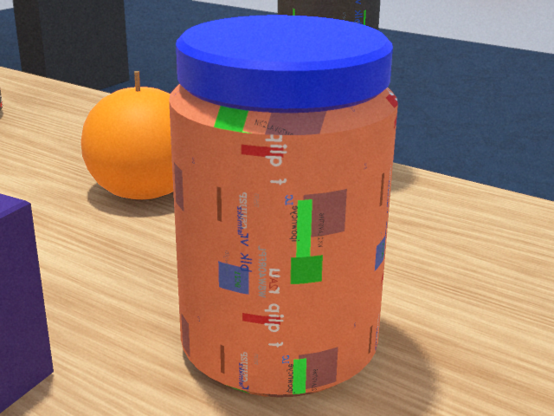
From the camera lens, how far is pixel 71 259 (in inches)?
13.95

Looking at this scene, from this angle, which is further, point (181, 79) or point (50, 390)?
point (50, 390)

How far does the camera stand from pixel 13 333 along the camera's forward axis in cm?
25.5

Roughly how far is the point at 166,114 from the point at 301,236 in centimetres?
17.4

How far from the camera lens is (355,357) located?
267 millimetres

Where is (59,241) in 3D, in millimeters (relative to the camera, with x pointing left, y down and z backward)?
(105, 16, -370)

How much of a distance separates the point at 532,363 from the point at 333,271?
9.6 cm

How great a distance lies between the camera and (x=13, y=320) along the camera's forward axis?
253mm

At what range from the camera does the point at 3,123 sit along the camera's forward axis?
1.715 feet

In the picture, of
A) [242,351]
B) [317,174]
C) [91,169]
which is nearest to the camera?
[317,174]

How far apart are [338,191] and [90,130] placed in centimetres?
19.6

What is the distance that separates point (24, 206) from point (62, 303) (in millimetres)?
84

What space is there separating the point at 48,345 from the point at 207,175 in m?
0.091

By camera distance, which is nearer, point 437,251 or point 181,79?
point 181,79

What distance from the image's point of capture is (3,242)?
24.2 cm

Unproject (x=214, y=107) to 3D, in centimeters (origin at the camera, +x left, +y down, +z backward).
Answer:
(1.9, -3.0, -22.9)

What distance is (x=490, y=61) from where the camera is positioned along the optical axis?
437.6cm

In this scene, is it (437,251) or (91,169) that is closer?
(437,251)

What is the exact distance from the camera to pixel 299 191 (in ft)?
0.750

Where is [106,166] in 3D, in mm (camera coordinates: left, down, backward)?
(86, -21, -386)

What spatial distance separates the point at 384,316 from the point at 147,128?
0.152 metres

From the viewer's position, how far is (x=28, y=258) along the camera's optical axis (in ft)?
0.831

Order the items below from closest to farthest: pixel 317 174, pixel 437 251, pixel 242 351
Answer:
pixel 317 174 → pixel 242 351 → pixel 437 251
